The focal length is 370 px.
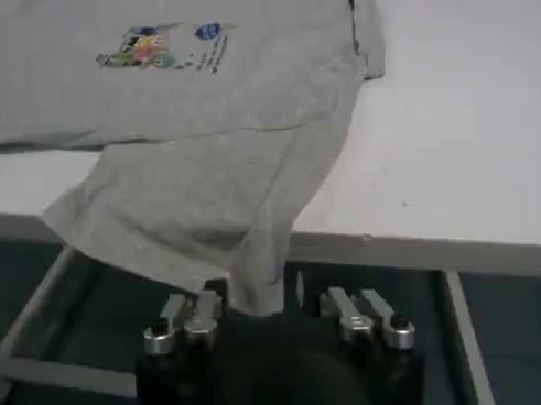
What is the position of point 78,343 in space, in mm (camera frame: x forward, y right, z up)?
(1003, -545, -401)

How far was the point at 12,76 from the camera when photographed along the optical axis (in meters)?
0.421

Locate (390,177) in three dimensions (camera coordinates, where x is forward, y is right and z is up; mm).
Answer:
(254, 82, 17)

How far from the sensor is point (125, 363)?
0.956 meters

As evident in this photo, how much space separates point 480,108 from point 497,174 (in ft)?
0.288

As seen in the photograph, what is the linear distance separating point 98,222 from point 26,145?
14.7 centimetres

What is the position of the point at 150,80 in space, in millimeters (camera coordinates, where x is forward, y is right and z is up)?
(385, -128, 129)

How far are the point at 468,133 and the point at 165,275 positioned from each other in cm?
24.6

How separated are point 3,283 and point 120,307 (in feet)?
1.423

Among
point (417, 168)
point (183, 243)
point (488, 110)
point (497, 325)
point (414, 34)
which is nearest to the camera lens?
point (183, 243)

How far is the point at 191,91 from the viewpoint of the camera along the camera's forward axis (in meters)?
0.358

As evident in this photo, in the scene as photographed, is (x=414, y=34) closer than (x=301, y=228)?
No

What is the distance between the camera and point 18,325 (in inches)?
37.95

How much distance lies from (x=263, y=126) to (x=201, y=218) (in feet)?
0.360

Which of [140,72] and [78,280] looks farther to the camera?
[78,280]

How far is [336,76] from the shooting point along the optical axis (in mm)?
343

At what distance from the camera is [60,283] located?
1.103 meters

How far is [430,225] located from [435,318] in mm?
879

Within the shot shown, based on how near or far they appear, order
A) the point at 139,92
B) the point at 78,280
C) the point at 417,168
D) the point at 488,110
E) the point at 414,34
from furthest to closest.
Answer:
1. the point at 78,280
2. the point at 414,34
3. the point at 139,92
4. the point at 488,110
5. the point at 417,168

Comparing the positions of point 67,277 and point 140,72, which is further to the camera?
point 67,277

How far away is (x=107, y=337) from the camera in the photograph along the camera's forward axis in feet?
3.303

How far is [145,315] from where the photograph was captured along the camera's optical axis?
104.7 centimetres

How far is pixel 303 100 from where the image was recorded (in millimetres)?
319
